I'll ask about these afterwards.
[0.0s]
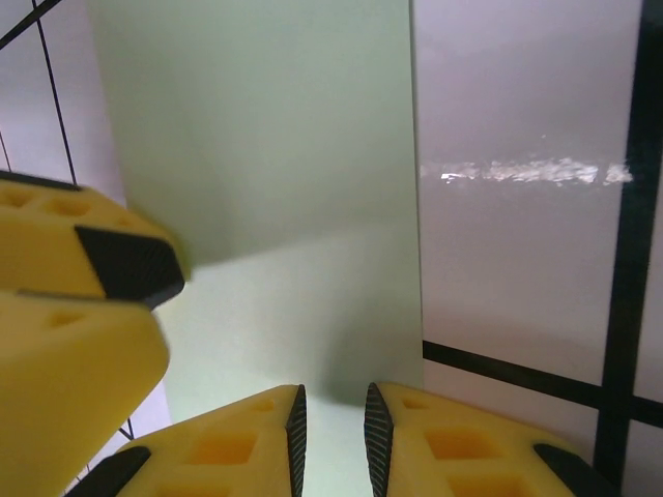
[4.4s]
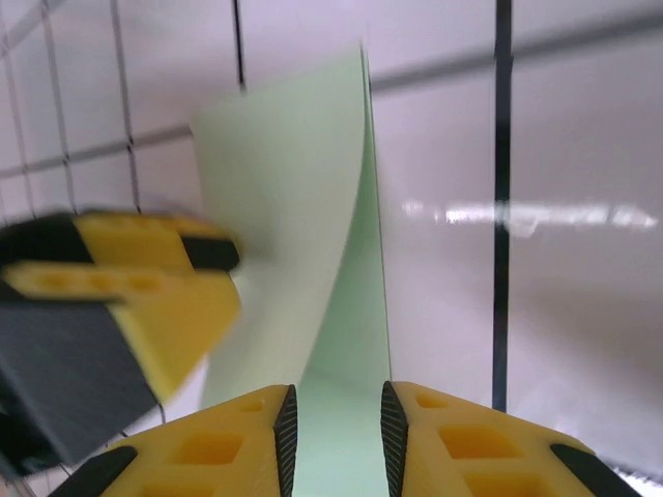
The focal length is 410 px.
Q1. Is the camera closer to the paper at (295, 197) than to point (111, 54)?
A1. Yes

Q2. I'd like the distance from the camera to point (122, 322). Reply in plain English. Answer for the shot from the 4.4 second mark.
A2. Point (122, 322) is at a depth of 4.3 inches.

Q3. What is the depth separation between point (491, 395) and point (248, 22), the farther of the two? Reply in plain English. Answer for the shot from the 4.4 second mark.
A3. The camera's distance to point (248, 22) is greater than its distance to point (491, 395) by 1.5 inches.

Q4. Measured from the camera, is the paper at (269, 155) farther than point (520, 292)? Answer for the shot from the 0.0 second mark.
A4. Yes

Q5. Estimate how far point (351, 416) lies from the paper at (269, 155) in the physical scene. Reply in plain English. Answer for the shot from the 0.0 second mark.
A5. In the real scene, the paper at (269, 155) and point (351, 416) are separated by 2.6 inches, point to point.

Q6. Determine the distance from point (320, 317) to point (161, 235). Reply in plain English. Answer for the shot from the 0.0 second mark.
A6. The actual distance between point (320, 317) and point (161, 235) is close to 1.7 inches.

